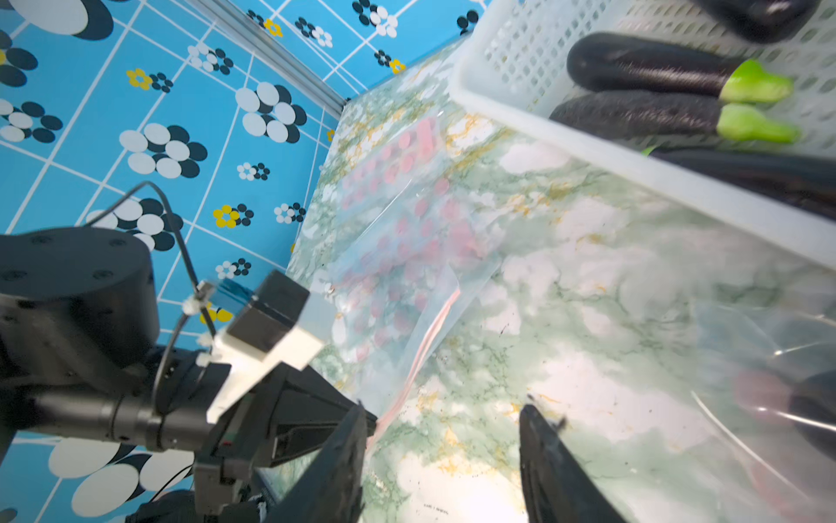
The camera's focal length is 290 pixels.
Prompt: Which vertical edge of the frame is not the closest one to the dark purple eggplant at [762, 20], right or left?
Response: left

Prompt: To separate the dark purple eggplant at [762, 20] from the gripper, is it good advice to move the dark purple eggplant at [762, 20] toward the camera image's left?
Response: no

